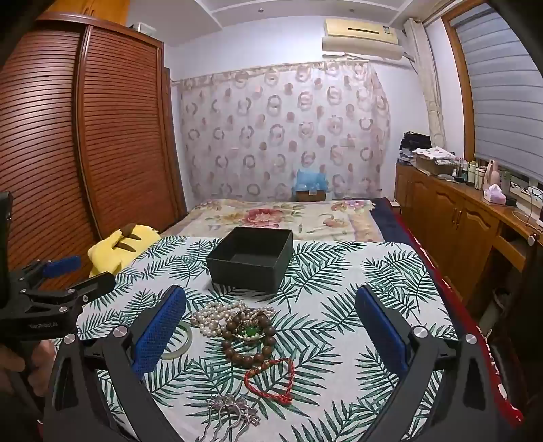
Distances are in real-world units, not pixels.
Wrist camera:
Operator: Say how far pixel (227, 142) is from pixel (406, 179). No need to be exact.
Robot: It's about 192 cm.
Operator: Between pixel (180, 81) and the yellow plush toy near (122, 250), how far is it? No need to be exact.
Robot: My estimate is 223 cm.
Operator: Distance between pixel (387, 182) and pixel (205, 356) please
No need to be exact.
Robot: I'd say 238 cm.
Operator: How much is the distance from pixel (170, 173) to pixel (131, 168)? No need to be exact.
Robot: Roughly 41 cm.
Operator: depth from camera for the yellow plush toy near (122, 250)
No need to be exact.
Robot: Close to 67 cm.
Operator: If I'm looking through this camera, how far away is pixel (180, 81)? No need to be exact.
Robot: About 184 cm.
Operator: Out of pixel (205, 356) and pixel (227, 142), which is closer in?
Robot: Pixel (205, 356) is nearer.
